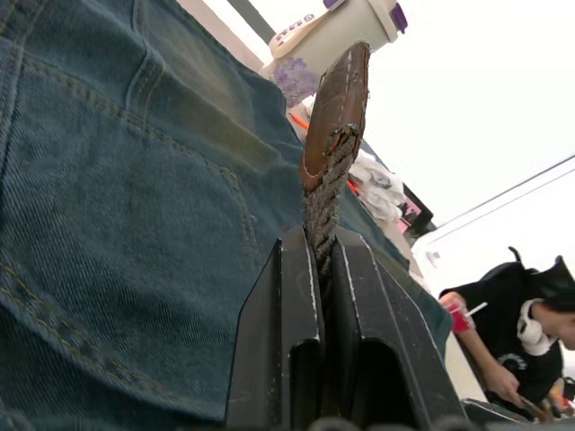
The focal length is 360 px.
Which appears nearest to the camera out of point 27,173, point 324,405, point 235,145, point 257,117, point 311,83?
point 324,405

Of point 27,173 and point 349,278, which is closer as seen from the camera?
point 349,278

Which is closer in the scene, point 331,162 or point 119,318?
point 331,162

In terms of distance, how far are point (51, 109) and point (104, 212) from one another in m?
0.052

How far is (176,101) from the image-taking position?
0.242m

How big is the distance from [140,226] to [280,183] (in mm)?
169

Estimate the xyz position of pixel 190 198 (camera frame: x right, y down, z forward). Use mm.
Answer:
(-56, -10, 202)

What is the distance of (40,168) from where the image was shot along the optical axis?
0.128 metres

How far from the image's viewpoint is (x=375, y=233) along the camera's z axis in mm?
503

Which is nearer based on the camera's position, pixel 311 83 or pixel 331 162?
pixel 331 162

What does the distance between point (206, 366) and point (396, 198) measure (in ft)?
1.729

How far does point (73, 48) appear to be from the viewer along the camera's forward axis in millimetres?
184

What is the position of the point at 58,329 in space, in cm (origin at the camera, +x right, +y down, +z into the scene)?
(-6.9, 3.4, 10.6)

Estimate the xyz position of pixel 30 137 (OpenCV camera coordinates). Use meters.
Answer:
(-0.098, -0.030, 0.132)

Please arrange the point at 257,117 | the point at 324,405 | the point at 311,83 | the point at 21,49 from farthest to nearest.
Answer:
the point at 311,83 → the point at 257,117 → the point at 21,49 → the point at 324,405

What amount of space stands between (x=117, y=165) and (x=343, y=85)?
0.404 ft

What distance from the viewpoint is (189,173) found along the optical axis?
215 millimetres

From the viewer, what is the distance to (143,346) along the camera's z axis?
0.415 ft

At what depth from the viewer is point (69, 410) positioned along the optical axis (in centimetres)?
9.7

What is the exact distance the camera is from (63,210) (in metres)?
0.127

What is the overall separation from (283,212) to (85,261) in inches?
7.32

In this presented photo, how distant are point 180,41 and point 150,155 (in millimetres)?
170

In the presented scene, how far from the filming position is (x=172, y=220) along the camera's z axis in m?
0.179
